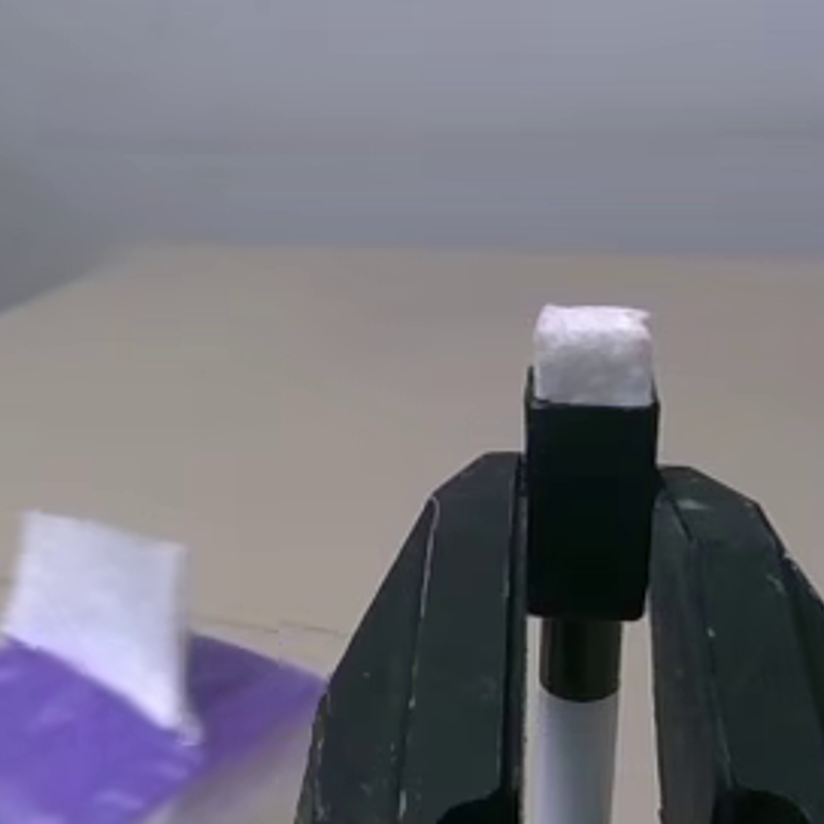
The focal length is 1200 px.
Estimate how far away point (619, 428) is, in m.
0.111
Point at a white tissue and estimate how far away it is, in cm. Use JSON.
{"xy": [98, 598], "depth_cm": 37.0}
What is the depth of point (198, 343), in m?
0.909
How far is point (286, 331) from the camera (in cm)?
91.0
